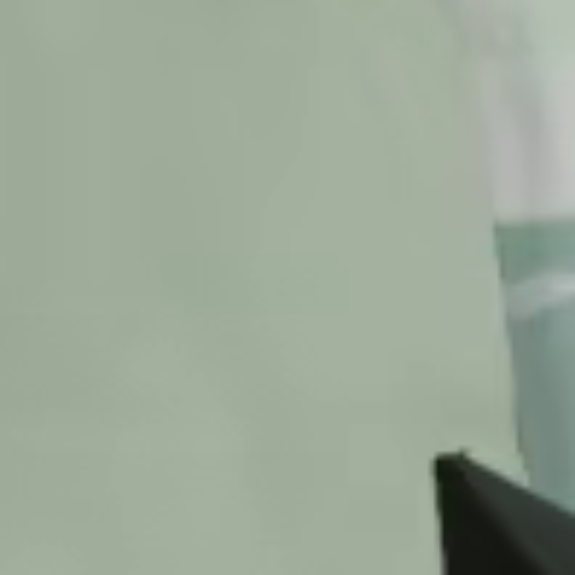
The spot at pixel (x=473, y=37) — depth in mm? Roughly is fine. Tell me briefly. 325 millimeters, roughly.
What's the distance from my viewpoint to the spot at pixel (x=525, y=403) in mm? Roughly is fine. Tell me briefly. Looks like 343 millimeters.
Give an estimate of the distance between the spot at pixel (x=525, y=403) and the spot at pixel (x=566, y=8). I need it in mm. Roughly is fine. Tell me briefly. Approximately 98 millimeters.
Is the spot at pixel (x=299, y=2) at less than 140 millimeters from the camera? nope
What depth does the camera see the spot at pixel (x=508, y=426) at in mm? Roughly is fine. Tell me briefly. I'd say 343 millimeters.
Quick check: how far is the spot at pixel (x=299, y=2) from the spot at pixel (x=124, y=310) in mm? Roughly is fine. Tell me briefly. About 92 millimeters apart.
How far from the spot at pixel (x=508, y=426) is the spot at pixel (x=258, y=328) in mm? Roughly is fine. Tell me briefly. 67 millimeters
